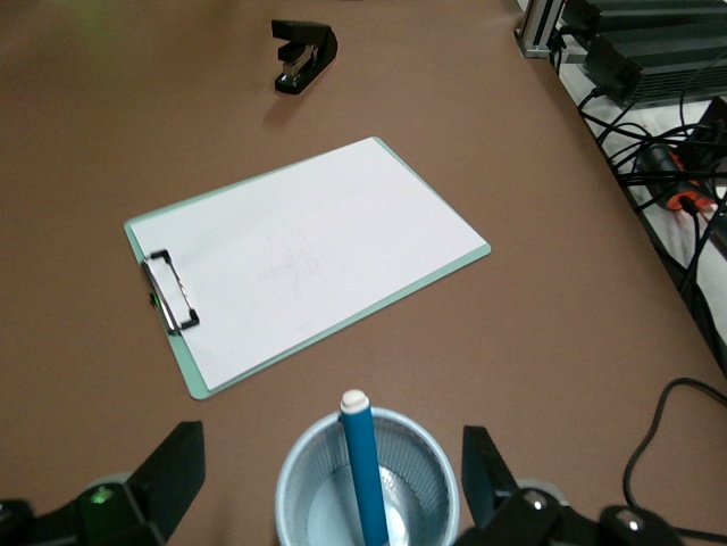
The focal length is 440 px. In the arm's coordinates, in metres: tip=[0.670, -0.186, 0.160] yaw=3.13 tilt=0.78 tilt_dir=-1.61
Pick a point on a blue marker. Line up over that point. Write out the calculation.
Blue marker: at (357, 418)
Going straight down, the gripper lands at: (343, 511)
Error right in the picture ≈ 0.009 m
Error up in the picture ≈ 0.025 m
Picture right, in the arm's axes = (cos(yaw), sin(yaw)) = (cos(3.13), sin(3.13)) = (-1.000, 0.012)
Picture up, in the arm's axes = (-sin(yaw), cos(yaw)) = (-0.012, -1.000)
Move = error right × picture right + error up × picture up = 0.009 × (-1.000, 0.012) + 0.025 × (-0.012, -1.000) = (-0.009, -0.025) m
Goal = tip + move = (0.670, -0.186) + (-0.009, -0.025) = (0.661, -0.211) m
Distance to move = √((-0.009)² + (-0.025)²) = 0.027 m
Lined up before moving (within 0.02 m)? 0.027 ≥ 0.02, so no
